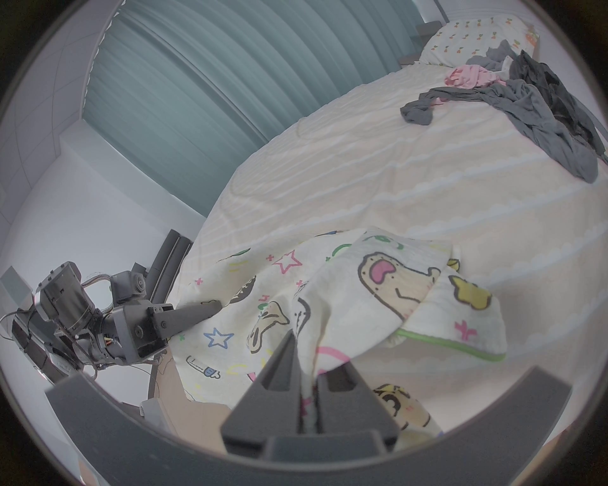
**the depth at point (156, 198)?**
1.75 m

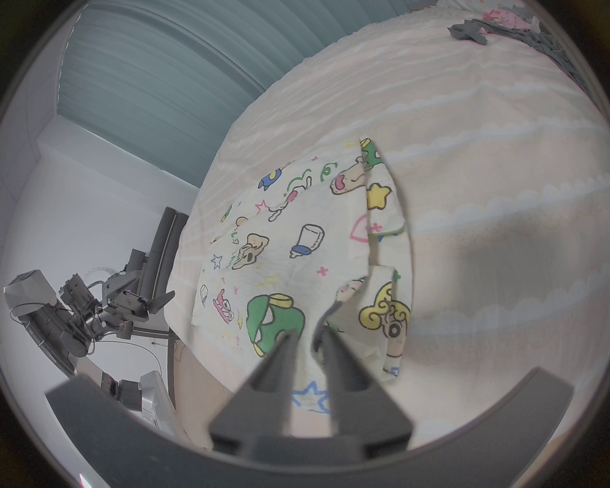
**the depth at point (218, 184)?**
0.54 m

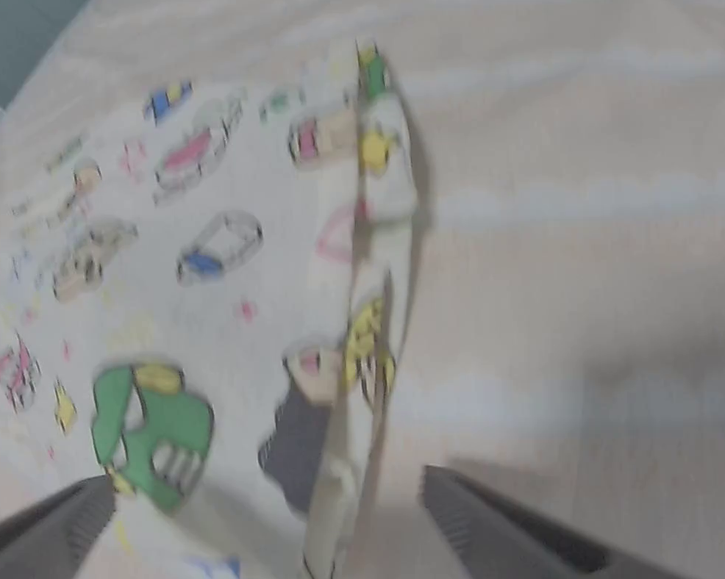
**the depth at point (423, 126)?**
0.17 m

